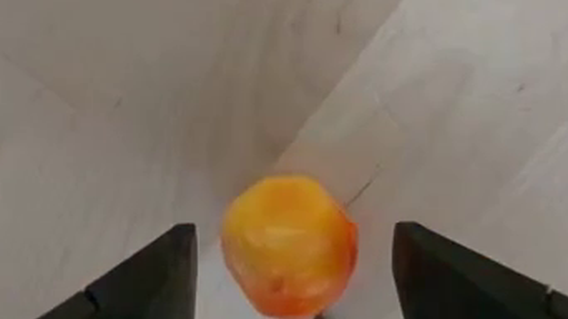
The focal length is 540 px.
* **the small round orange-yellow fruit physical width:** 28 mm
